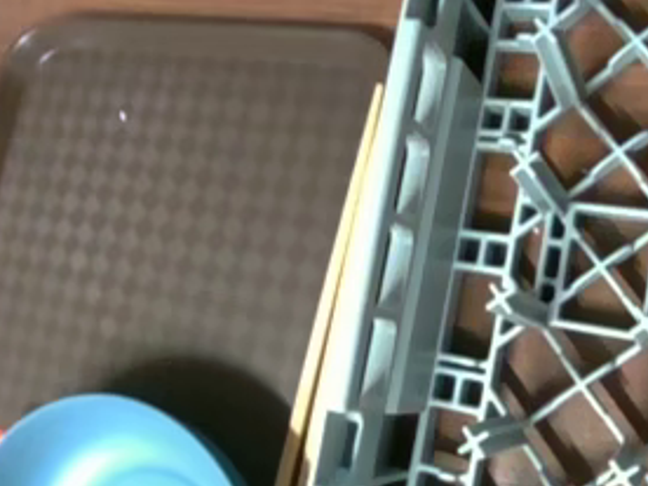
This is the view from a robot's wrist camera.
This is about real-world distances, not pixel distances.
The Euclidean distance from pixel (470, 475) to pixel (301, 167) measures 19 cm.
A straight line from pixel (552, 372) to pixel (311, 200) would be 16 cm long.
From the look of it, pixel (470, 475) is 34 cm from the camera.
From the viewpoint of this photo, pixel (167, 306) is 45 cm away.
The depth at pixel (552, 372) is 35 cm.
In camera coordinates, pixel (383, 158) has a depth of 30 cm.
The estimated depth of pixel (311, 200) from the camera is 42 cm.
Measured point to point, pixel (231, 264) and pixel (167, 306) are 5 cm apart.
